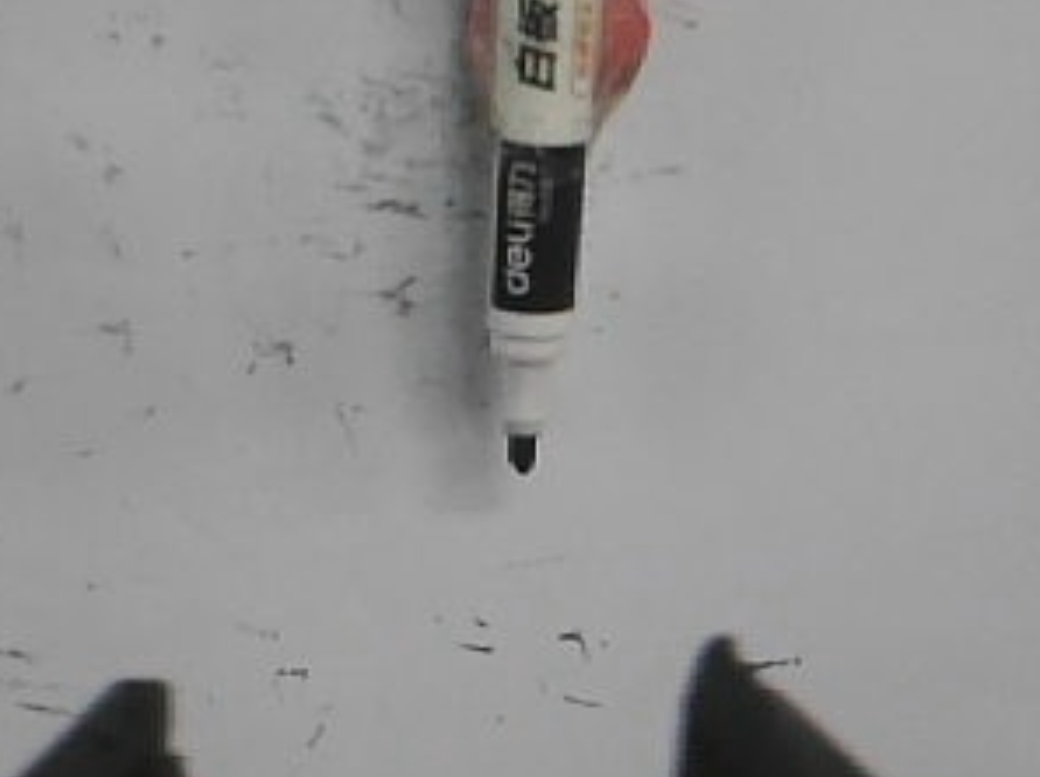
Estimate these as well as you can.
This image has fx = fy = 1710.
What is the length of the label seen at <541, 180> at its widest or tallest, whichever is longer? Approximately 2.6 centimetres.
please estimate depth for the marker The camera is 24.9 centimetres from the marker.
How wide is the label seen at <541, 180> where the fingers would close on it? I'd say 1.3 centimetres.
In this picture, how far from the camera is the label seen at <541, 180>? Roughly 25.5 centimetres.
